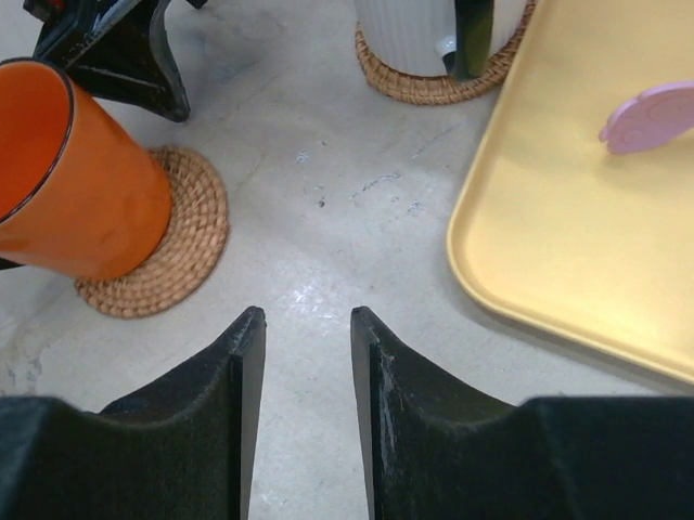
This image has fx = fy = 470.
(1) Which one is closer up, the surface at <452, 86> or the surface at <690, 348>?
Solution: The surface at <690, 348>, I think.
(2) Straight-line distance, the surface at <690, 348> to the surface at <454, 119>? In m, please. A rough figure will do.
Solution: Best guess: 0.15 m.
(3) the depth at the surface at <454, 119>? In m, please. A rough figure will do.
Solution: That's 0.25 m.
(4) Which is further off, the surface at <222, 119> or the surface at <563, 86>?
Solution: It's the surface at <222, 119>.
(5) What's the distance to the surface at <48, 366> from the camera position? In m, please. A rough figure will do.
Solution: The depth is 0.26 m.
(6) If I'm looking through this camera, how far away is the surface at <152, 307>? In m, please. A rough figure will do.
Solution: It's 0.25 m away.
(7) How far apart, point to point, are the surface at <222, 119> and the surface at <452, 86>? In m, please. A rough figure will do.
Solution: Around 0.14 m.
